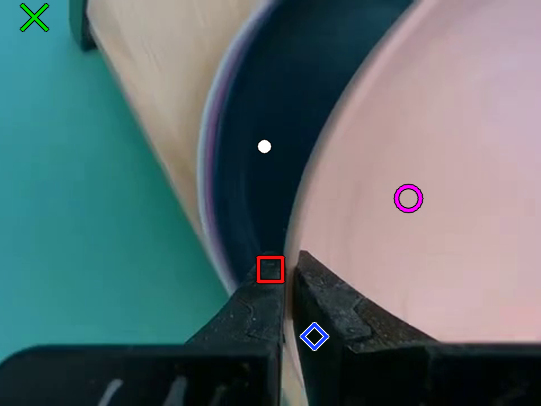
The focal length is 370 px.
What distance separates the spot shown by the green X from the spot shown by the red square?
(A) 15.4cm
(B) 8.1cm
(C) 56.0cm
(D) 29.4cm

(A) 15.4cm

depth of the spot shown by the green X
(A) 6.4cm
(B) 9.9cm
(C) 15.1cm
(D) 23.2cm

(C) 15.1cm

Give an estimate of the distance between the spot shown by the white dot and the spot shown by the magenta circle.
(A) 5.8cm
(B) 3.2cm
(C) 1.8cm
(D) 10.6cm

(A) 5.8cm

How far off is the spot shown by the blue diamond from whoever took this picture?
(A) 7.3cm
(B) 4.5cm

(A) 7.3cm

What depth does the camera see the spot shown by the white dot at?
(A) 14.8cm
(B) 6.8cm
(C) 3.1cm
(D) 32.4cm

(A) 14.8cm

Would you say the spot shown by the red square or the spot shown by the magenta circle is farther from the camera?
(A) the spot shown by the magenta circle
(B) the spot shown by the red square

(A) the spot shown by the magenta circle

